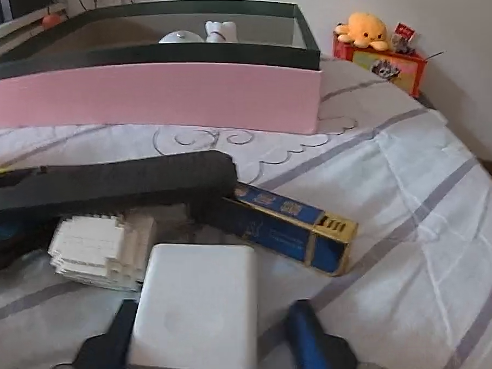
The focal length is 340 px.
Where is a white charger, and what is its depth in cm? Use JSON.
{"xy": [193, 336], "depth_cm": 9.3}
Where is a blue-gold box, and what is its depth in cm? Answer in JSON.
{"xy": [305, 233], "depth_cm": 12.8}
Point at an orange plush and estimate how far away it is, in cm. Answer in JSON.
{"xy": [365, 30], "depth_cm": 90.5}
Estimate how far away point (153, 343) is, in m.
0.09
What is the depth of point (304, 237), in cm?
12.9
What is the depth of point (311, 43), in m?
0.21
